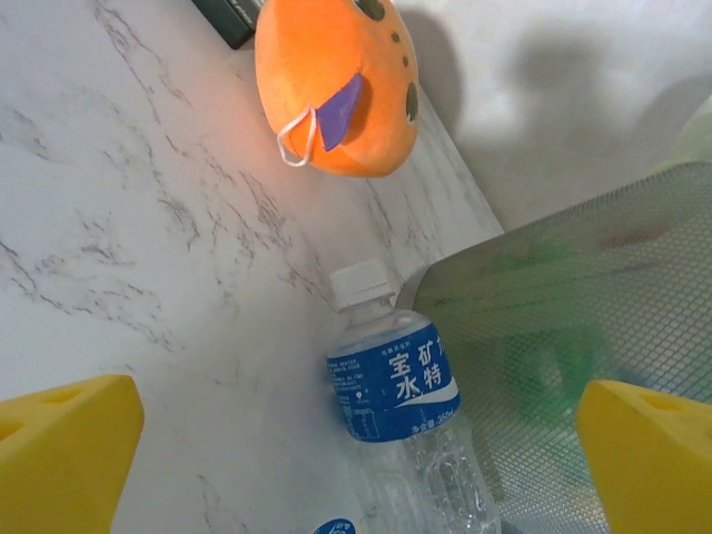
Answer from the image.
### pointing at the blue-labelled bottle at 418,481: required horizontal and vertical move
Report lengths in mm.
right: 29mm and down: 123mm

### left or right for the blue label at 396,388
right

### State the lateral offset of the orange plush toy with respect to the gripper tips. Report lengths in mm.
left: 12mm

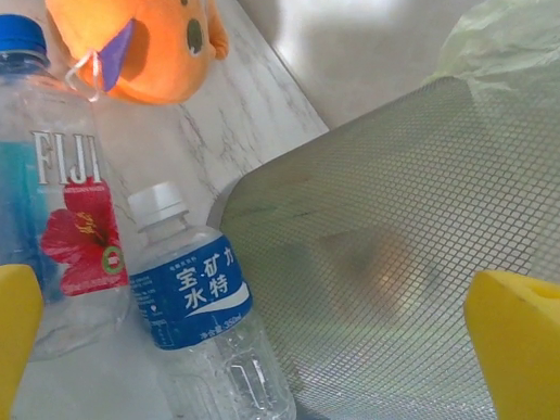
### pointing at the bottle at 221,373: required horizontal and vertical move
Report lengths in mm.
left: 17mm and down: 143mm

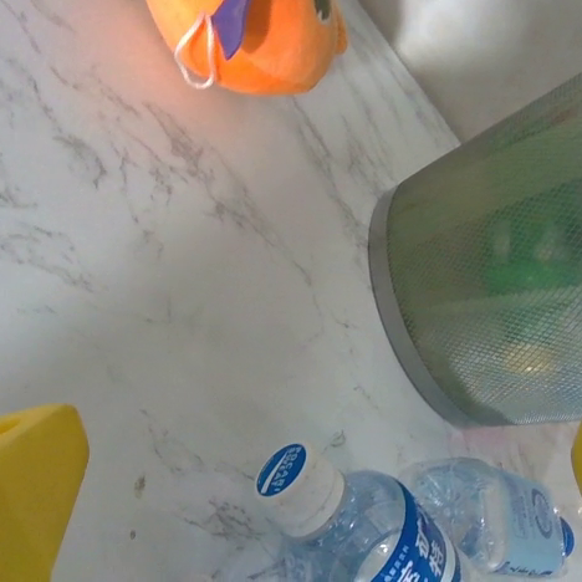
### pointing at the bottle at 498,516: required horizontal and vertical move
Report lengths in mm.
right: 91mm and down: 165mm

